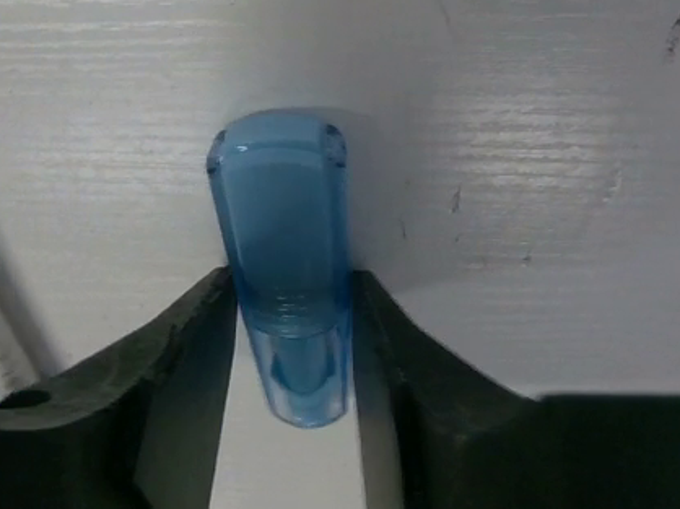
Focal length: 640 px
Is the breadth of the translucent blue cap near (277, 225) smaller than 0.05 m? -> Yes.
